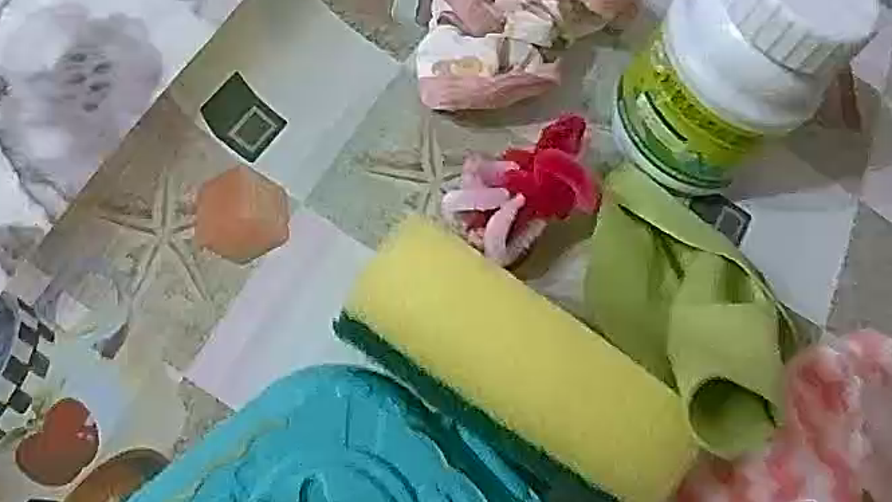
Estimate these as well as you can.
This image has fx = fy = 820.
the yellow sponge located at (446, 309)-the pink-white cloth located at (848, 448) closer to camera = yellow sponge
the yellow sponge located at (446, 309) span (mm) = 75
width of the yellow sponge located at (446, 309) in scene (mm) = 24
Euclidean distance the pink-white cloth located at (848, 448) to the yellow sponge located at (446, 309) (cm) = 13
